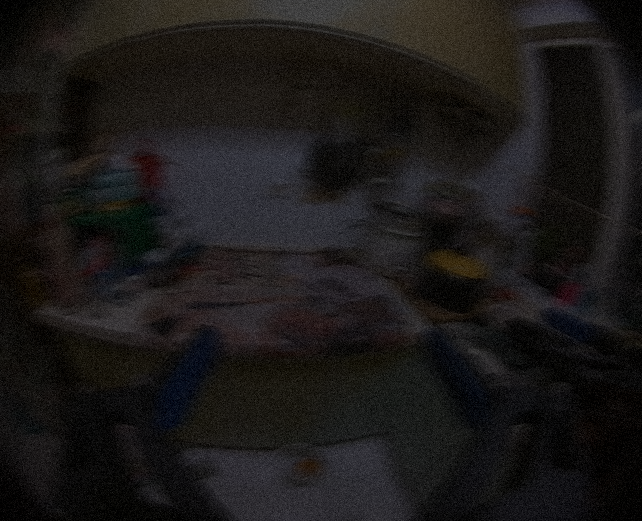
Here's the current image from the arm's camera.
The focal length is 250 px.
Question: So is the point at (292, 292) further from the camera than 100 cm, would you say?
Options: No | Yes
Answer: No

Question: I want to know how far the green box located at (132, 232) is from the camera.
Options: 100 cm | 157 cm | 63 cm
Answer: 63 cm

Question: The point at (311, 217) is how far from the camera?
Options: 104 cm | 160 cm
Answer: 104 cm

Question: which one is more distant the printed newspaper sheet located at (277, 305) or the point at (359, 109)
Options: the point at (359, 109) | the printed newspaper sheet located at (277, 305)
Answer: the point at (359, 109)

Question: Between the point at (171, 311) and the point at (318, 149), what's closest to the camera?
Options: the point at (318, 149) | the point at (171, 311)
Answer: the point at (171, 311)

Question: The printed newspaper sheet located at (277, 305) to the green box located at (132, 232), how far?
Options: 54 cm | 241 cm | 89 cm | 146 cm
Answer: 54 cm

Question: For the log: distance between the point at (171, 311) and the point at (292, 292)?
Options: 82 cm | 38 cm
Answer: 38 cm

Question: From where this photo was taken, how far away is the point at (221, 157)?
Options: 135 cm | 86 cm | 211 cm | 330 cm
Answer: 86 cm

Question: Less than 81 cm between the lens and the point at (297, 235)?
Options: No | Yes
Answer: No

